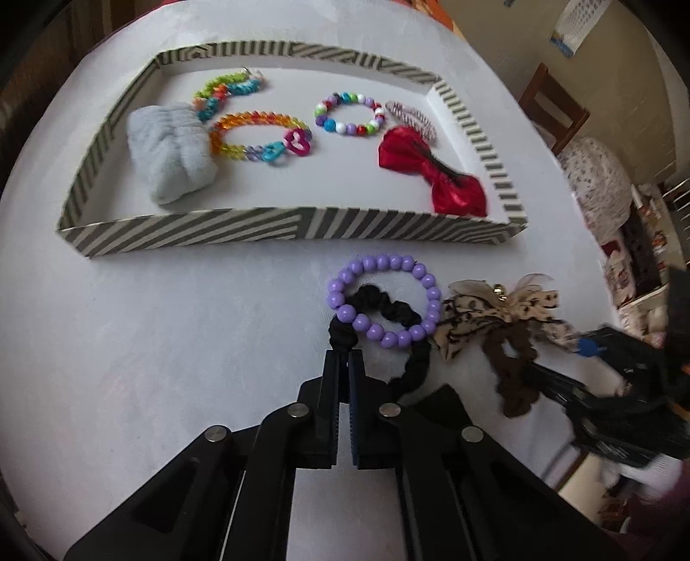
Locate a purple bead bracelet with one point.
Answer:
(384,302)

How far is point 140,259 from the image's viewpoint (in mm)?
122

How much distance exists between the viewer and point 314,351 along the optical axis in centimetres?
14.0

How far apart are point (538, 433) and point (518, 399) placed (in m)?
0.08

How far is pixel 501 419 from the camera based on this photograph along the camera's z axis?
161 millimetres

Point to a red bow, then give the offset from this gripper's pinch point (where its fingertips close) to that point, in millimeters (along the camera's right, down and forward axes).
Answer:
(431,171), offset (71, -131, 61)

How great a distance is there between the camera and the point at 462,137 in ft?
0.76

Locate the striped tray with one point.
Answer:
(194, 237)

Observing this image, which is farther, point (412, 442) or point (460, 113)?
point (460, 113)

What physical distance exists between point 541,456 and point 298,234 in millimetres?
290

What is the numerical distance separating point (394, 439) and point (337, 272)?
0.347ft

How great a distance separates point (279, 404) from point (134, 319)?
0.09m

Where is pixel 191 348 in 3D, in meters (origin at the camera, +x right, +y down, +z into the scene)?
(-0.081, 0.031, 0.120)

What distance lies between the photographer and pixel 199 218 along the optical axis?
10.9 centimetres

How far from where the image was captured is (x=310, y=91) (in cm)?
20.4

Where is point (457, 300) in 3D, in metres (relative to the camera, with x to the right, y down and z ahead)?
(0.074, 0.007, 0.164)

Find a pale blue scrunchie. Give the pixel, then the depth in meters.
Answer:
[173,151], 0.112 meters

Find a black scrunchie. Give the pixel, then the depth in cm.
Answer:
[414,358], 14.2 cm

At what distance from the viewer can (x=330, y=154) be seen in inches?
7.21

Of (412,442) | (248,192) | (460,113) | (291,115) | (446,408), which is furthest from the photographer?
(460,113)

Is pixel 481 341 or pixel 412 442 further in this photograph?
pixel 481 341

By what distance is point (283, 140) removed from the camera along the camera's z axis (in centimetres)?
17.5
